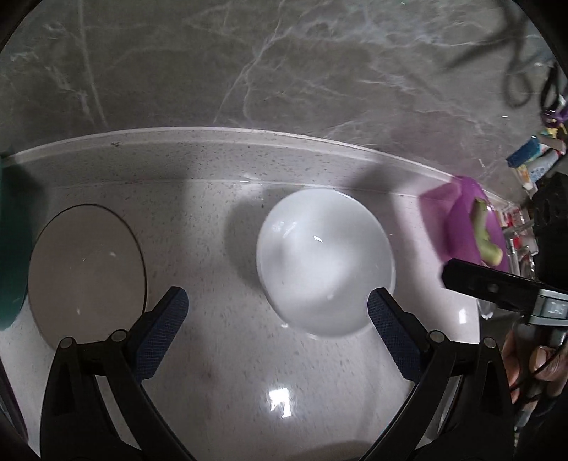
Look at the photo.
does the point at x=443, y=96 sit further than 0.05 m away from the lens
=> yep
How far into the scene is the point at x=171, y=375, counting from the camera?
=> 13.8 cm, roughly.
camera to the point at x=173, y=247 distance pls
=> That's 17.7 cm.
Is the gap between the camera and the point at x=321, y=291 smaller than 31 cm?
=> yep
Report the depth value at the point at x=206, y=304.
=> I'd estimate 17.0 cm.
